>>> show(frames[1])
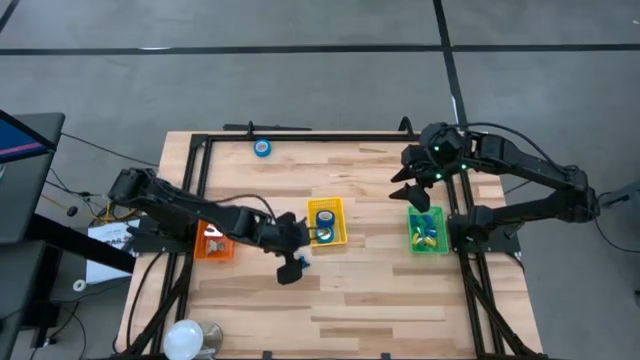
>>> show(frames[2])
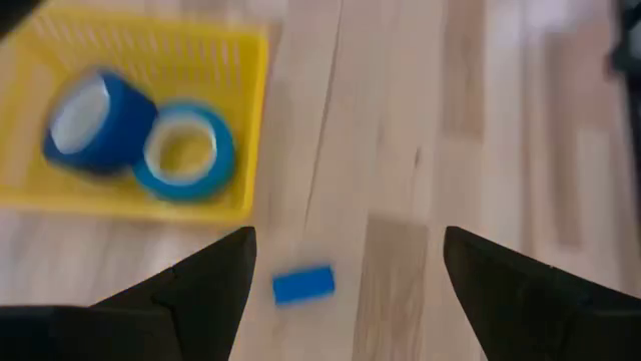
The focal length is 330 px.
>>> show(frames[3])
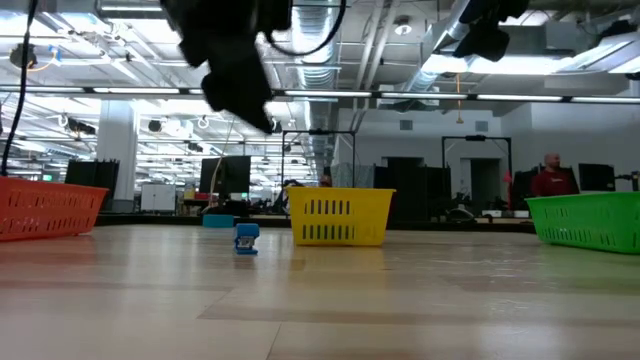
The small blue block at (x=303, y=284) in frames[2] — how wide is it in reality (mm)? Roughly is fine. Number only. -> 17
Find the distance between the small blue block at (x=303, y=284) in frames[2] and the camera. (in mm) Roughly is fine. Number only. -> 194
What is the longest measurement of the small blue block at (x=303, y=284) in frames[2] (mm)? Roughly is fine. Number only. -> 37
